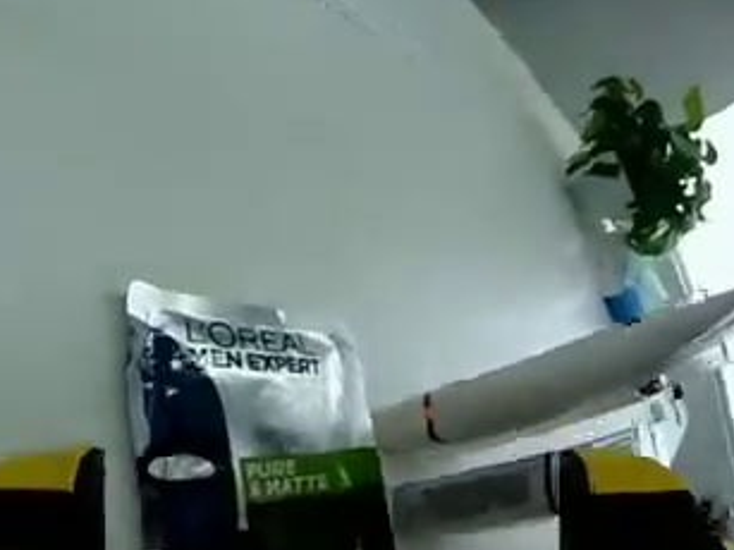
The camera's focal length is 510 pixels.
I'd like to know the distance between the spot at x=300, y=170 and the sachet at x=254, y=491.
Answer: My estimate is 17.3 cm.
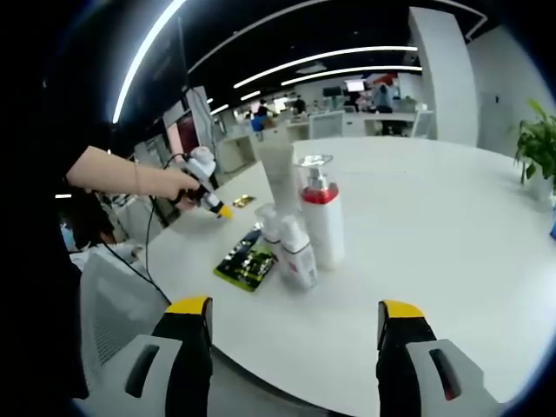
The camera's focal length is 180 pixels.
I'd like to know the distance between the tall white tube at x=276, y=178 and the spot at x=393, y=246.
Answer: My estimate is 21.8 cm.
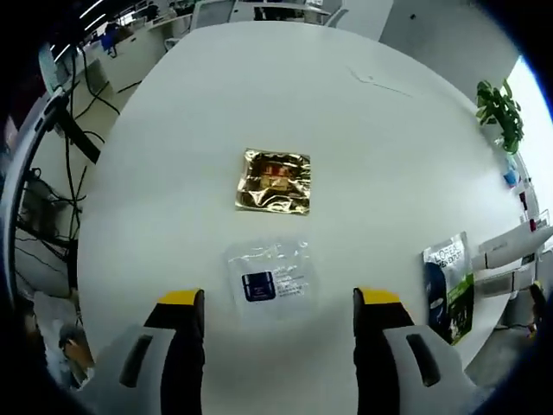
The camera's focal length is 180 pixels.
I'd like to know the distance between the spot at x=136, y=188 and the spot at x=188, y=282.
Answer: My estimate is 11.7 cm.
